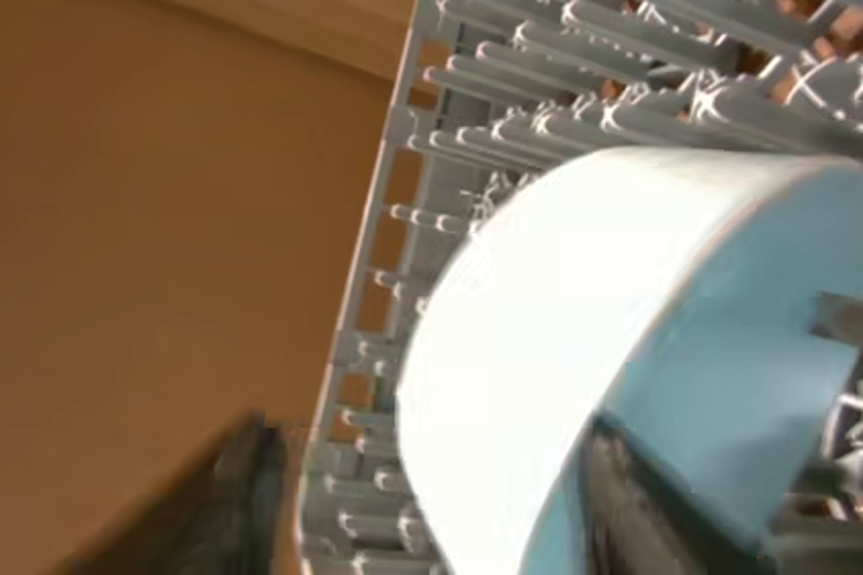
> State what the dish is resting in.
It is resting in a rack with rows of prongs.
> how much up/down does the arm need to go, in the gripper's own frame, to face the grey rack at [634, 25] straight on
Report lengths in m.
That's 0.015 m up, gripper frame.
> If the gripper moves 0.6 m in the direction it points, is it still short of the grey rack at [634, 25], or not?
No
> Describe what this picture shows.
A close, tilted view shows a white and light blue curved dish resting in a grey rack with rows of prongs, beside a plain brown surface, with blurry dark gripper fingers at the bottom.
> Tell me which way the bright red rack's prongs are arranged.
The rack is grey rather than bright red, and its prongs are arranged in rows.
